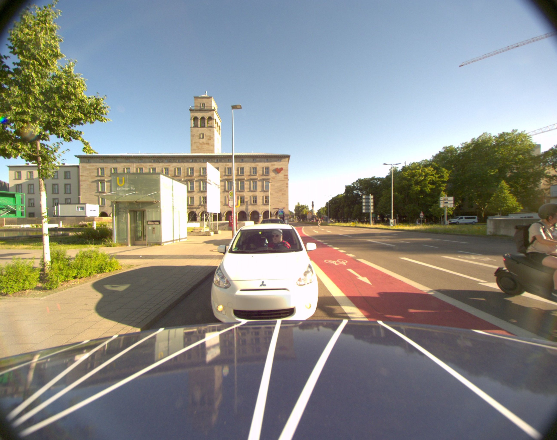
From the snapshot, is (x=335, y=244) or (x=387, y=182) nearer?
(x=335, y=244)

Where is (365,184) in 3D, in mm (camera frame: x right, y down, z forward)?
(32281, -14159, 73564)

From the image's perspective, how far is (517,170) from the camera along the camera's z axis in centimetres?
5179

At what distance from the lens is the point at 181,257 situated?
8.29 metres

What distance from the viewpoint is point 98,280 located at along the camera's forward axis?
534 centimetres

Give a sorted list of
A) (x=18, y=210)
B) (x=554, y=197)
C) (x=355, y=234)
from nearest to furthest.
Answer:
(x=355, y=234) < (x=554, y=197) < (x=18, y=210)

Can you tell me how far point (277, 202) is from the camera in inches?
2208

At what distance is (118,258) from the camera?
815cm

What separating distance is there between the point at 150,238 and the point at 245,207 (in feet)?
147

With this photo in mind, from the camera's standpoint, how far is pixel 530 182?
161ft

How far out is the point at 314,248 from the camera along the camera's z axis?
11100 mm

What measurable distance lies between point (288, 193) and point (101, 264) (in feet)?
169

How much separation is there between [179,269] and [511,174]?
264 feet

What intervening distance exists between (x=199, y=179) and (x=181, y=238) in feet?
153

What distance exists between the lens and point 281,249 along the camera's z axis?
457 cm

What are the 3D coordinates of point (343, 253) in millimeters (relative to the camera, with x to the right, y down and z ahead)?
(3031, 1479, 9354)

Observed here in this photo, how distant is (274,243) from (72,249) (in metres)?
12.4

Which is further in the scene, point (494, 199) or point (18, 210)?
point (18, 210)

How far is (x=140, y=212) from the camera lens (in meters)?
11.7

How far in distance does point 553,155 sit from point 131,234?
285 ft

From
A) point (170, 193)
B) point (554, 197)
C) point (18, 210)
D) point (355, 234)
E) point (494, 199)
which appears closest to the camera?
point (170, 193)

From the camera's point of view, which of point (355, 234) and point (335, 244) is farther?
point (355, 234)

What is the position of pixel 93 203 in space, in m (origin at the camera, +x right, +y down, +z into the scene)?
(-43.54, -4.25, 45.86)
